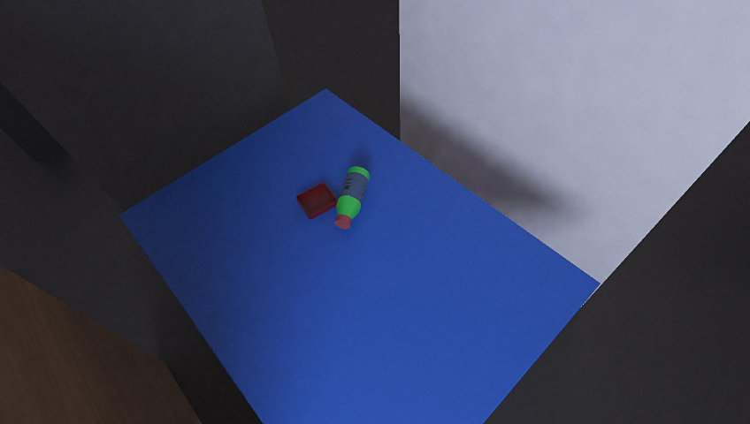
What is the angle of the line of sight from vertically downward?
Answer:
About 35 deg.
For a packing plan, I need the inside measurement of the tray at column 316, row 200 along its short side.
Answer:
About 5.5 cm.
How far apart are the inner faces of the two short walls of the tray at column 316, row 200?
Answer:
About 6.2 cm.
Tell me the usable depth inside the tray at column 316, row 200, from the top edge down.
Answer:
About 1.3 cm.
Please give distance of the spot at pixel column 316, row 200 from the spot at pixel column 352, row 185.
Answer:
About 9.0 cm.
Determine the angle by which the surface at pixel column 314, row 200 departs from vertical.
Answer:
About 90 deg.
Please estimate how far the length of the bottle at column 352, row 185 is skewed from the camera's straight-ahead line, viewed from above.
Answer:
About 17 deg.
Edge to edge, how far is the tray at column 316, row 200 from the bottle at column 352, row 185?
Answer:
About 0.6 cm.
